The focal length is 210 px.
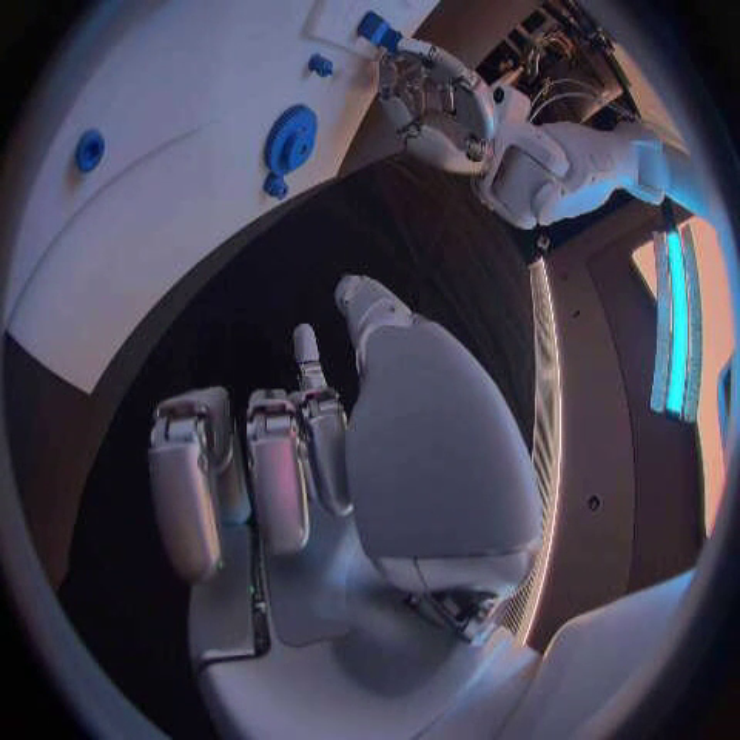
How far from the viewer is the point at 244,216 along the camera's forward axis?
17.9 centimetres

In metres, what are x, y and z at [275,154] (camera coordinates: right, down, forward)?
(-0.083, -0.157, 0.141)

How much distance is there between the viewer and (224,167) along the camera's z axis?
0.112 meters

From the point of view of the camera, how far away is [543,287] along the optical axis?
1931mm

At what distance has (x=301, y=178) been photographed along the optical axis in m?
0.221

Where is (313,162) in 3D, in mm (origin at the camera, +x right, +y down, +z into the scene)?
(-68, -217, 217)

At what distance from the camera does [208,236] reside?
149mm

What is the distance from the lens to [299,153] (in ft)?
0.511

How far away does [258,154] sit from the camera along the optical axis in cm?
13.4

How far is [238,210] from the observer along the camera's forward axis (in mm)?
164

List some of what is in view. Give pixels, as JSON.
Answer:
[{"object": "blue gear", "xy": [290, 139]}]
